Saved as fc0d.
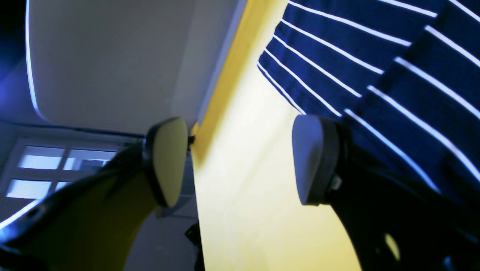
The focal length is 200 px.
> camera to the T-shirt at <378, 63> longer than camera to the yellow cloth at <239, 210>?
nope
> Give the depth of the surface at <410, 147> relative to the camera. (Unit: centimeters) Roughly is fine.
15
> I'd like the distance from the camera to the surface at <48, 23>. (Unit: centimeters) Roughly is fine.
45
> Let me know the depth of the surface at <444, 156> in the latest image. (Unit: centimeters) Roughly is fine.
13
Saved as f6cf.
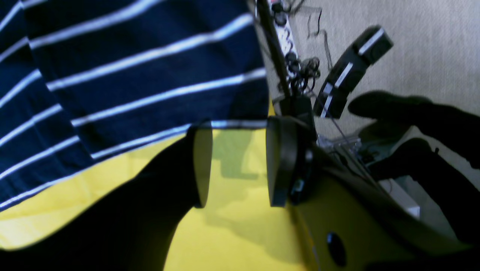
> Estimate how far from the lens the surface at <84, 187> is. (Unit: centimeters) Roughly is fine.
18
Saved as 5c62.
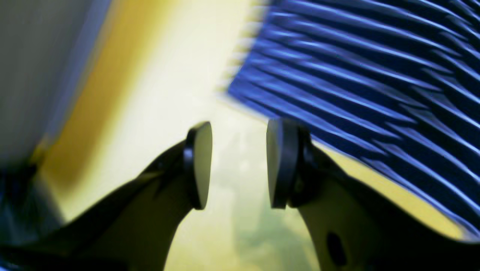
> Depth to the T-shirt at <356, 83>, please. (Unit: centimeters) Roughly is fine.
27
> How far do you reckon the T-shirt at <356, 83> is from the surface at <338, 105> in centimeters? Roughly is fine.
4
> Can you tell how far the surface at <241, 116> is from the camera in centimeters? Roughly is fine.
32
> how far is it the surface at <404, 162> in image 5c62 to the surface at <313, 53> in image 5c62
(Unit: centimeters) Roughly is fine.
19
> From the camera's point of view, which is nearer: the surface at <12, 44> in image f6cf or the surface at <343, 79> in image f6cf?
surface at <12, 44> in image f6cf
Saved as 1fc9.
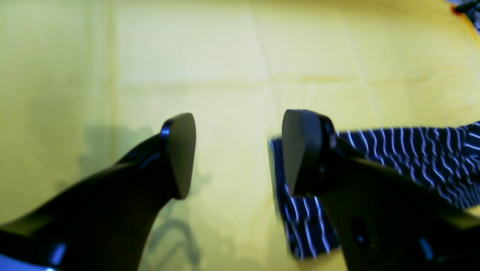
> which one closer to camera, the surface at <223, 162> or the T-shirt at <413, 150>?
surface at <223, 162>
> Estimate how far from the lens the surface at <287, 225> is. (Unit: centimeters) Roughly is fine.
29
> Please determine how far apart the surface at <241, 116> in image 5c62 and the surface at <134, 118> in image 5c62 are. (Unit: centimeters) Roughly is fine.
22
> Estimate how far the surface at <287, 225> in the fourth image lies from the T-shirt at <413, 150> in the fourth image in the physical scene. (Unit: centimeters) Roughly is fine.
30
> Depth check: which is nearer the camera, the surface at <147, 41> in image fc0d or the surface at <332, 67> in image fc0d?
surface at <332, 67> in image fc0d
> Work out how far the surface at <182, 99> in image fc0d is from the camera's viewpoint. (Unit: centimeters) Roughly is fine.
61
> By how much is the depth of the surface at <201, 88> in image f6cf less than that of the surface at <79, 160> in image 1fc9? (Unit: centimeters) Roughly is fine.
11
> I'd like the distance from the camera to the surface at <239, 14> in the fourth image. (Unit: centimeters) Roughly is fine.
37
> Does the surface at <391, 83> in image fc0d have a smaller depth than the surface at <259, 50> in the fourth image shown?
yep
